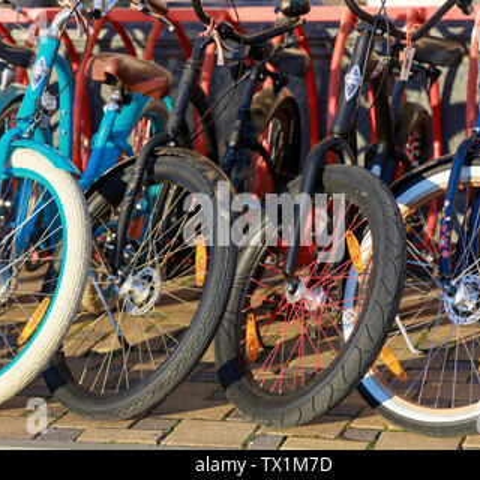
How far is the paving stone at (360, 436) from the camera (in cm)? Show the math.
Edge pixels: (343, 433), (378, 436)
Actual span ≈ 10.8 cm
Span in the image = √((378 − 343)² + (436 − 433)²) = 35 px
Focal length ≈ 1120 px
Distance = focal length × actual span ÷ span in the image = 1120 × 10.8 ÷ 35 = 345.6 cm
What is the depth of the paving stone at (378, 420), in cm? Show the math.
Edge pixels: (351, 422), (400, 428)
Actual span ≈ 15.6 cm
Span in the image = √((400 − 351)² + (428 − 422)²) = 49 px
Distance = focal length × actual span ÷ span in the image = 1120 × 15.6 ÷ 49 = 356.6 cm
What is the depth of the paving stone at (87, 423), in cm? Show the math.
Edge pixels: (57, 420), (133, 424)
Actual span ≈ 24.4 cm
Span in the image = √((133 − 57)² + (424 − 420)²) = 76 px
Distance = focal length × actual span ÷ span in the image = 1120 × 24.4 ÷ 76 = 359.6 cm
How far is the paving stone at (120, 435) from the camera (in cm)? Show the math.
Edge pixels: (82, 434), (160, 437)
Actual span ≈ 24.3 cm
Span in the image = √((160 − 82)² + (437 − 434)²) = 78 px
Distance = focal length × actual span ÷ span in the image = 1120 × 24.3 ÷ 78 = 348.9 cm
